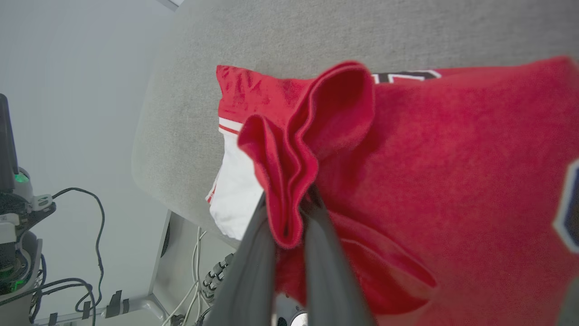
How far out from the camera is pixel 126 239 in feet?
2.729

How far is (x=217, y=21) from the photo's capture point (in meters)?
0.350

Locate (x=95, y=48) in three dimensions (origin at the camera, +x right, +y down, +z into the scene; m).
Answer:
(-0.655, -0.381, 0.721)

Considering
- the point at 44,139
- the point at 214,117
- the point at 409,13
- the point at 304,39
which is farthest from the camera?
the point at 44,139

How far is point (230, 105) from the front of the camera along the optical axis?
0.755ft

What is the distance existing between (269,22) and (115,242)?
95.5 centimetres

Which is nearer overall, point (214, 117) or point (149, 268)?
point (214, 117)

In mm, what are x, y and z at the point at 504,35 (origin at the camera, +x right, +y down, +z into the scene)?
(118, -68, 113)

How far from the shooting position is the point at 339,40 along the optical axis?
183 mm

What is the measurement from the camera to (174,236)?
3.253 feet

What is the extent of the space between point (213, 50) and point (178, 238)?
0.901 m

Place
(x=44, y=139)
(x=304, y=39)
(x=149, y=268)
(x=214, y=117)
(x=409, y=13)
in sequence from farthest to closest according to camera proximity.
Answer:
(x=149, y=268)
(x=44, y=139)
(x=214, y=117)
(x=304, y=39)
(x=409, y=13)

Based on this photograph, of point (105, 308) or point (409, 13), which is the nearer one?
point (409, 13)

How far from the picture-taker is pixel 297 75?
8.19 inches

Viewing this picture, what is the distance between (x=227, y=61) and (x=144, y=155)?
0.312 m

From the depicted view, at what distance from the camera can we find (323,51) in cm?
19.2

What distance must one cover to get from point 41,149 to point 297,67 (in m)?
0.891

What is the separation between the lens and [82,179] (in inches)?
28.68

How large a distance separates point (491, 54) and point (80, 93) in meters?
1.009

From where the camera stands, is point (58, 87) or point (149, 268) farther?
point (149, 268)

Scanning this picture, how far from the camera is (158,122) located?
0.437 metres

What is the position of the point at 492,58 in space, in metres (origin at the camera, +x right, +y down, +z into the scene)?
(0.112, -0.056, 0.116)

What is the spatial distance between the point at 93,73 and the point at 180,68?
571 mm
